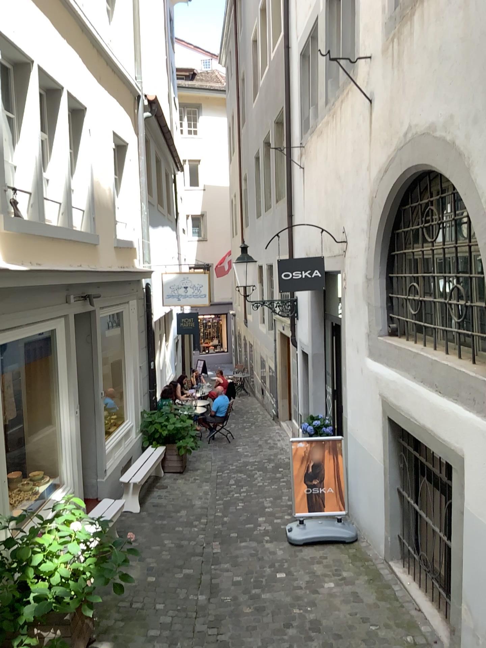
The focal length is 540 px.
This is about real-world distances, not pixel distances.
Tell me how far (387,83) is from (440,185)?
1.10m

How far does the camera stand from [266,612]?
459cm

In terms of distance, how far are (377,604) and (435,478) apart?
1.39 m

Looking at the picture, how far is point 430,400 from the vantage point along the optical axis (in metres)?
4.18

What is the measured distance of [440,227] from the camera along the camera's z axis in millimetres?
4207

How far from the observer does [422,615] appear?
14.8 ft

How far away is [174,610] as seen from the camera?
4.64m

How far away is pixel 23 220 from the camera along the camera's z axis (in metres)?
4.87

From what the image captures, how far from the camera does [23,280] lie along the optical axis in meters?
4.53

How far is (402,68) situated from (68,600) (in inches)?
185

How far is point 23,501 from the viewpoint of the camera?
4.78 meters

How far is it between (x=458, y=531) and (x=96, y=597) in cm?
266

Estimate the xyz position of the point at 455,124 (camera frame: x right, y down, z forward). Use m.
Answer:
(1.34, -1.25, 3.43)

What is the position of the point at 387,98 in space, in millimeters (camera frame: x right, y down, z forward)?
(1220, -1902, 4613)

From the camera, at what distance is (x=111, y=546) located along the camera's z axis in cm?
424

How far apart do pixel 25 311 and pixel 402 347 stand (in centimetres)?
342

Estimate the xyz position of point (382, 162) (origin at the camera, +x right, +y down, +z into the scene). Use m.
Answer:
(1.21, -1.40, 4.73)
